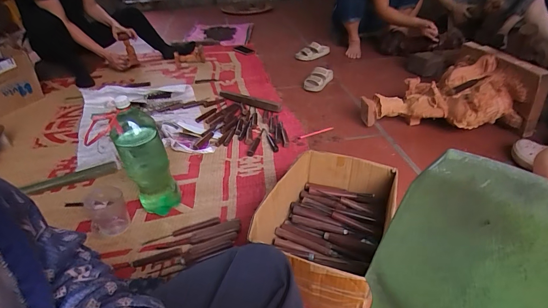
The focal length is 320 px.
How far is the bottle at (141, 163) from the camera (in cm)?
77.2
